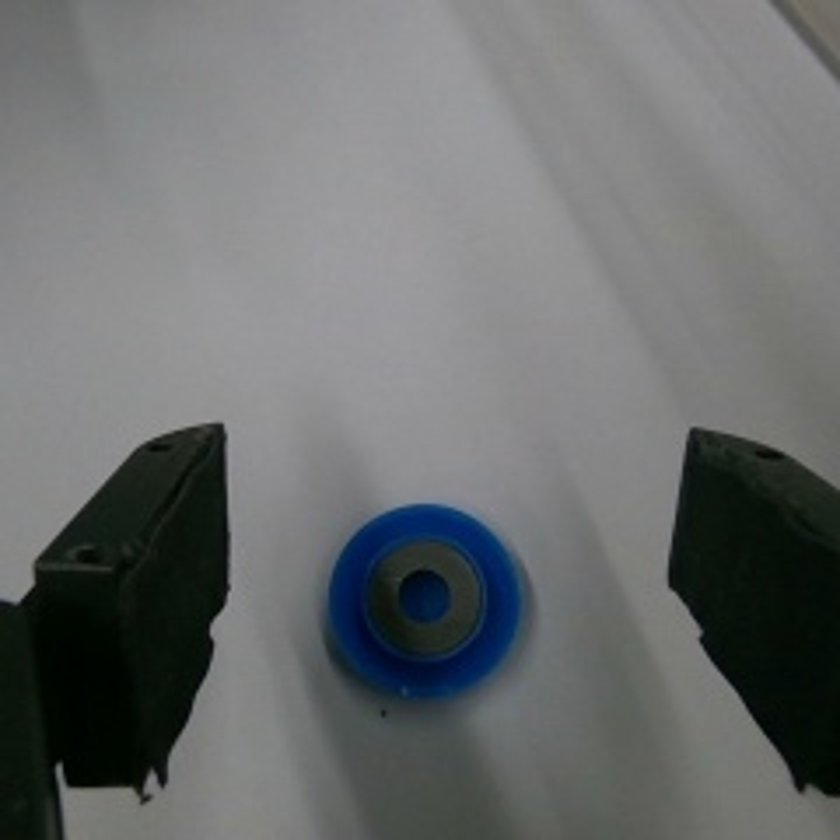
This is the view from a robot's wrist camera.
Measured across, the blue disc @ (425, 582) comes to three centimetres.
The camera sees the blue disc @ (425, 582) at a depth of twelve centimetres.
